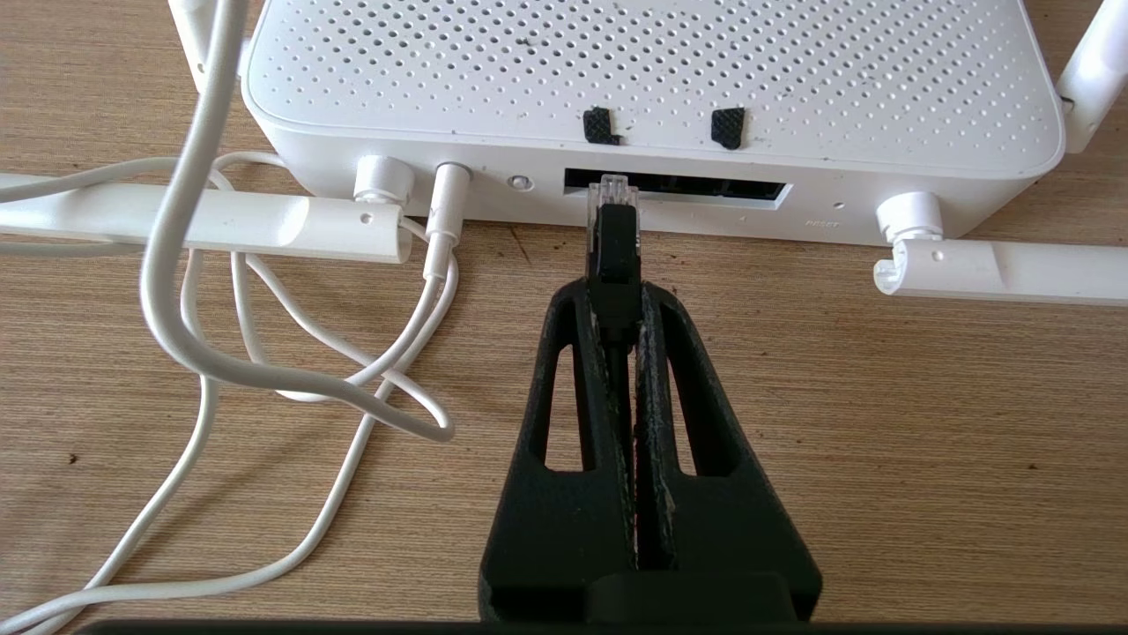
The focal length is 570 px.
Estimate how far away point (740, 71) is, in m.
0.145
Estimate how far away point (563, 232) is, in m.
0.168
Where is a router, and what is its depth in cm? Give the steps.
Location: (652, 88)
Endpoints: (257, 123), (1064, 123)
Size in pixels = 1064 - 257 = 807 px
Physical size ~ 20.1 cm
Depth = focal length * physical size / size in pixels = 570 * 20.1 / 807 = 14.2 cm
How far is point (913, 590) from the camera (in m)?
0.135
